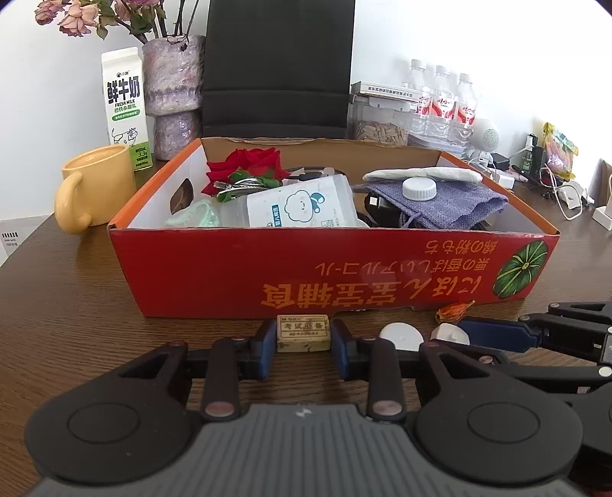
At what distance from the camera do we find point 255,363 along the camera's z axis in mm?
94

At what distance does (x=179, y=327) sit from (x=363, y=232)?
0.130 meters

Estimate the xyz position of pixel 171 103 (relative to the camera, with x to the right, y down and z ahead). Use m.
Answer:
(-0.230, -0.265, 0.408)

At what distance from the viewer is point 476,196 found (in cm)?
19.8

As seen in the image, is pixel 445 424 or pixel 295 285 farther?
pixel 295 285

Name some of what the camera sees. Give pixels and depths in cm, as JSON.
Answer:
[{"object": "eraser", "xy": [303, 333], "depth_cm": 15.3}, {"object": "box", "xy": [344, 275], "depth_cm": 16.1}, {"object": "table", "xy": [77, 291], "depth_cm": 18.7}]

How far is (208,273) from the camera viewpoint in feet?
0.499

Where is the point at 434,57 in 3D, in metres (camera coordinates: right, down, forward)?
(0.292, -0.441, 0.475)

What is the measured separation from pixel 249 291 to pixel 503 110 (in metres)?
0.777

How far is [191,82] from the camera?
16.00 inches

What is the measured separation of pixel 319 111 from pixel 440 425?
1.615 feet

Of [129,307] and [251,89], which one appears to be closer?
[129,307]

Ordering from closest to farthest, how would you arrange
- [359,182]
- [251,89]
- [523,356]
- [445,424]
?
[445,424] → [523,356] → [359,182] → [251,89]

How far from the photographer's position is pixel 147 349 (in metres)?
0.154

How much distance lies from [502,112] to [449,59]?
0.211 metres

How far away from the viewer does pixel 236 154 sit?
178 mm

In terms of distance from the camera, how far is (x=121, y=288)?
7.75 inches

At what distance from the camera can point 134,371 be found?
7.3 cm
